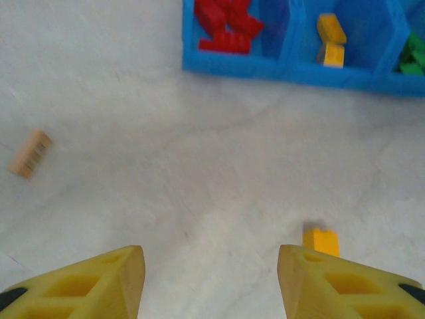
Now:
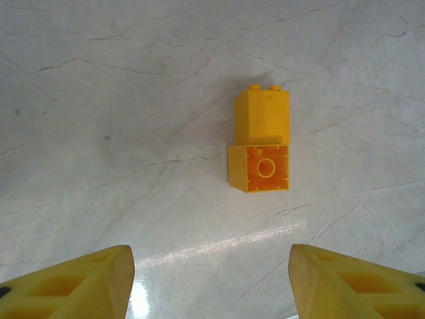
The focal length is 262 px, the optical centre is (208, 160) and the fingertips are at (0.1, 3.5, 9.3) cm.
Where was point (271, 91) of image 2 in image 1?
[326, 233]
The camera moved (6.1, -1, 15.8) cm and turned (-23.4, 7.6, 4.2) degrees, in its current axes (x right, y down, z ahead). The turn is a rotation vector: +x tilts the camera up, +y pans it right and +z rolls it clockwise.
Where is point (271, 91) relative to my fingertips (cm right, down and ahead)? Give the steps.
Match in image 1: (326, 233)
Lens distortion: small, but there's too little parallax to triangulate reliably
Depth by eye ≈ 18.4 cm
Right of the camera = (x - centre x) * depth / focal length = (271 - 208) * 18.4 / 262 = 4.4 cm
Down from the camera = (y - centre y) * depth / focal length = (91 - 160) * 18.4 / 262 = -4.8 cm
From the fingertips = (right, down, depth) - fingertips = (4.4, -4.8, 18.4) - (0.1, 3.5, 9.3) = (4.3, -8.3, 9.1) cm
Would closing now pinch that exact spot? no
